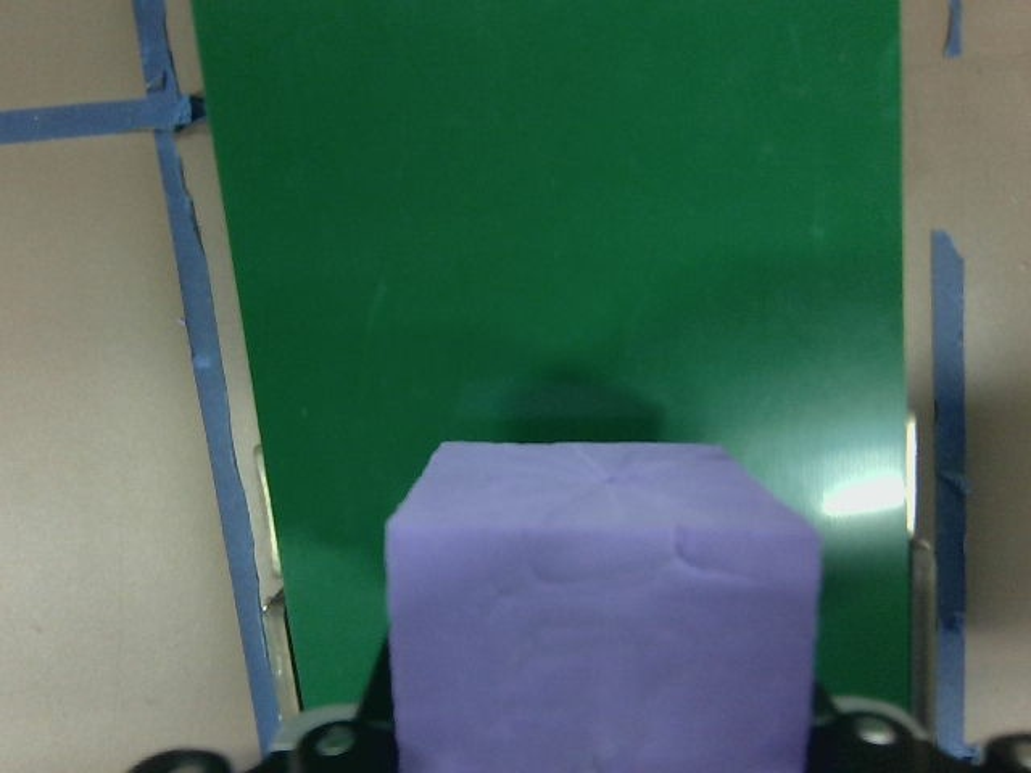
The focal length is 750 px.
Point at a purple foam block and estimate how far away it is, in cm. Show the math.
Position in the image: (603, 603)
Endpoints: (390, 607), (815, 607)
Size in the image = 815 - 390 = 425 px
Actual size: about 6.2 cm
Depth = focal length * actual size / size in the image = 750 * 6.2 / 425 = 10.9 cm
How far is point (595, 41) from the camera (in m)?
0.155
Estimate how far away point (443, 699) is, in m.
0.111
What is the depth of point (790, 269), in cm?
16.1
